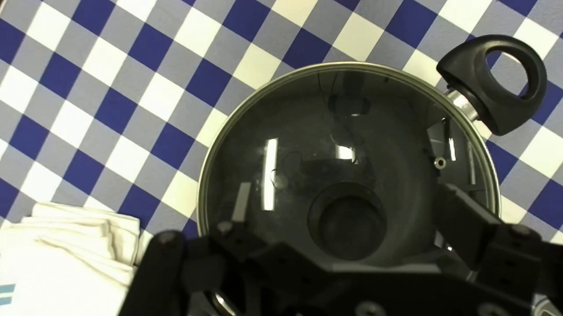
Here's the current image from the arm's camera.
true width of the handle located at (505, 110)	7.9cm
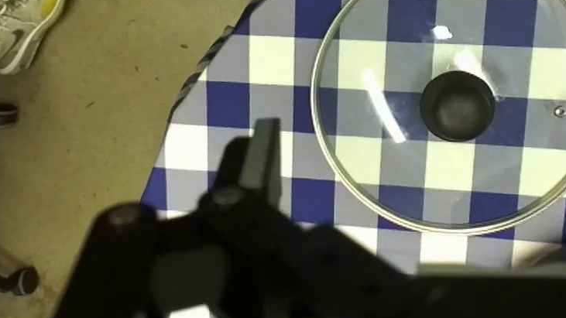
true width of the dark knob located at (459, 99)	5.8cm
